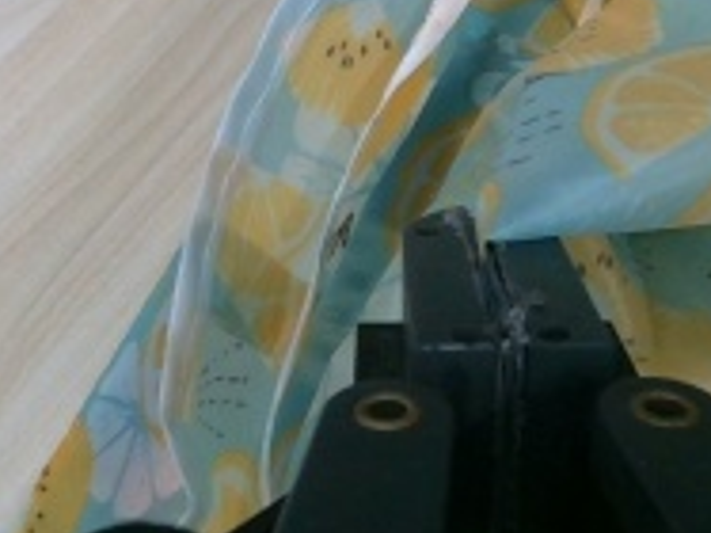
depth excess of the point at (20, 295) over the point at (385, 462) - 15.2 cm
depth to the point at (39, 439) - 20.8 cm
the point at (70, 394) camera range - 21.0 cm
